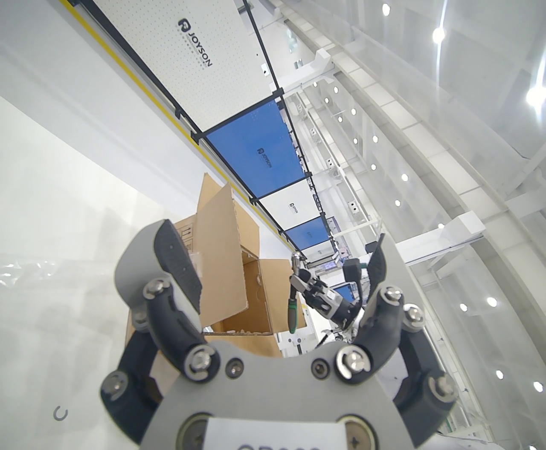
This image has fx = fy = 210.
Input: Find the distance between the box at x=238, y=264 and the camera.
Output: About 0.30 m from the camera.
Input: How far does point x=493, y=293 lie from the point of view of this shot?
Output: Roughly 4.68 m from the viewpoint.
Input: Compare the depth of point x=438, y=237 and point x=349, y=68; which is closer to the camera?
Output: The nearer one is point x=438, y=237.
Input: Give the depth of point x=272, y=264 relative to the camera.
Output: 0.70 m, roughly.
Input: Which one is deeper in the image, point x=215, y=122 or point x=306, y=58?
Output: Point x=306, y=58, by depth.
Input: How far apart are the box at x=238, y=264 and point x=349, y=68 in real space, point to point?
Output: It comes to 7.96 m.
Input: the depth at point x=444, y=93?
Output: Looks like 4.23 m.
